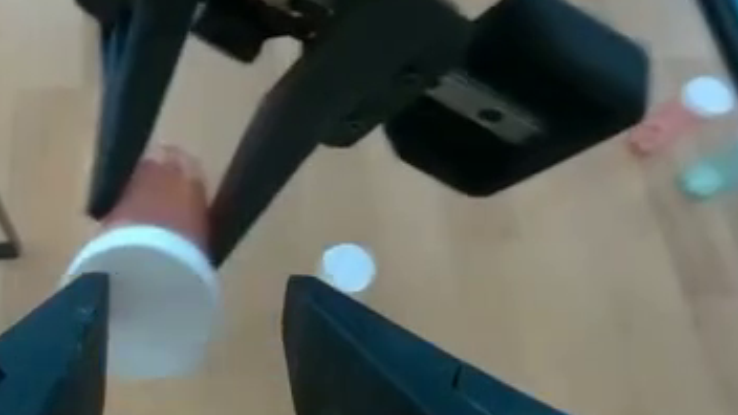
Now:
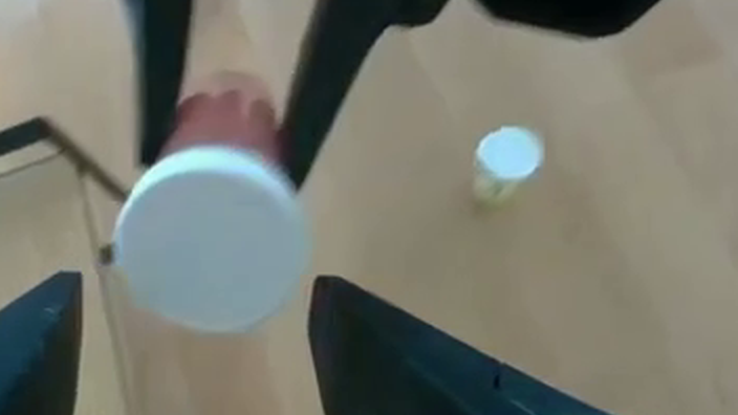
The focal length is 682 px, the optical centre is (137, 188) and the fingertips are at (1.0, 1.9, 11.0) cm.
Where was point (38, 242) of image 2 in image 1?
out of view
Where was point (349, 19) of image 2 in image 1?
[291, 129]
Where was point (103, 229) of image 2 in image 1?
out of view
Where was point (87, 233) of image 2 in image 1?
out of view
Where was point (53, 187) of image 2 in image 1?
out of view
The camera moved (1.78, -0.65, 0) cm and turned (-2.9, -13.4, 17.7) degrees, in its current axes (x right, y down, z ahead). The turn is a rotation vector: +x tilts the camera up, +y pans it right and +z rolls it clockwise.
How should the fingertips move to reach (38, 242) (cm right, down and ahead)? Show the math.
Match in image 1: out of view, so can't triangulate
Depth ≈ 30.1 cm
Right of the camera = (x - centre x) * depth / focal length = (38 - 137) * 30.1 / 682 = -4.4 cm
Down from the camera = (y - centre y) * depth / focal length = (242 - 188) * 30.1 / 682 = 2.4 cm
Offset = (right, down, depth) - fingertips = (-4.4, 2.4, 30.1) - (1.0, 1.9, 11.0) = (-5.4, 0.5, 19.1) cm
Between the fingers? no
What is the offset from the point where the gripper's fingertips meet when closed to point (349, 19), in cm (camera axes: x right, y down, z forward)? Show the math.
Match in image 1: (291, 129)
Lens distortion: small
Without the rotation = (291, 129) rotated by (2.9, 13.4, -17.7) degrees = (436, 14)
Parallax in x = 436 - 349 = 87 px
Pixels from centre = 436 - 137 = 299 px
Depth = (focal length * move right - pixels from centre * move ahead) / parallax = (682 * 1.78 - 299 * 0) / 87 = (1213.96 - 0) / 87 = 1213.96 / 87 = 14.0 cm
Right of the camera = (x - centre x) * depth / focal length = (349 - 137) * 14.0 / 682 = 4.4 cm
Down from the camera = (y - centre y) * depth / focal length = (19 - 188) * 14.0 / 682 = -3.5 cm
Offset = (right, down, depth) - fingertips = (4.4, -3.5, 14.0) - (1.0, 1.9, 11.0) = (3.4, -5.4, 3.0) cm
Between the fingers? no
